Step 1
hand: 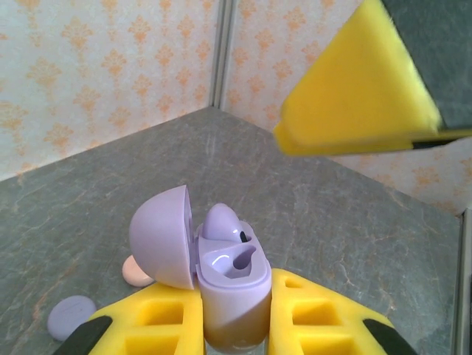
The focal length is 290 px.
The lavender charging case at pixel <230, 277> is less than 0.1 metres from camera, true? Yes.
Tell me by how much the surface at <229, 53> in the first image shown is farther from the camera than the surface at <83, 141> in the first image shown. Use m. ~0.214 metres.
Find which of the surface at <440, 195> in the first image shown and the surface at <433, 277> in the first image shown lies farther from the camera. The surface at <440, 195> in the first image shown.
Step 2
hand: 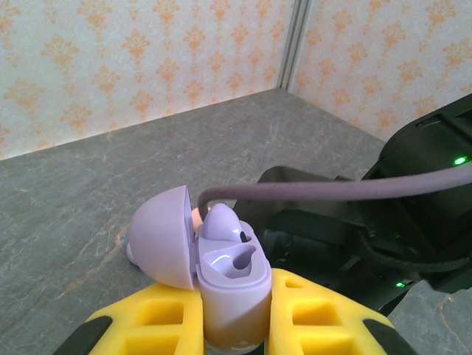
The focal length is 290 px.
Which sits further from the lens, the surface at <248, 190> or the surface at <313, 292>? The surface at <248, 190>.
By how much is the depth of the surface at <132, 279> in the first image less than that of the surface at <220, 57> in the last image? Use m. 0.369 metres.
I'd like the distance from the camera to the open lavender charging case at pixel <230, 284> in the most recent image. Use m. ~0.071 metres.
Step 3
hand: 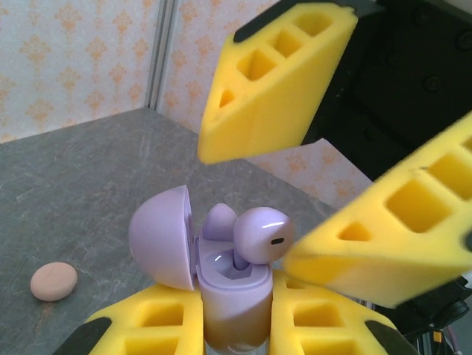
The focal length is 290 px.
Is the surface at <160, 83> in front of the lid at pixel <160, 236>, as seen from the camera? No.
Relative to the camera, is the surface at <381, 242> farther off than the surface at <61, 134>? No.
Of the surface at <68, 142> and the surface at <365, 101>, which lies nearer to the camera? The surface at <365, 101>.
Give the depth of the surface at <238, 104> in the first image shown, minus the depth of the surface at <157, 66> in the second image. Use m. 0.269 metres.
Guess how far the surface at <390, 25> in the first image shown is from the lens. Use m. ~0.064 metres.
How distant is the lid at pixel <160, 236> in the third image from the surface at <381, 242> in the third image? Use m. ~0.049 metres.
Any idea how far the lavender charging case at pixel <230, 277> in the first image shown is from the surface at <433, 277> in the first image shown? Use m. ~0.534 metres.
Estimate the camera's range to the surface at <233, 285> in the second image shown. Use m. ~0.070 metres.
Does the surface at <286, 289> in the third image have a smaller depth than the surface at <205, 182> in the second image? Yes.
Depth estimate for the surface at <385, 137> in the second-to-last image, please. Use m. ~0.774 metres.
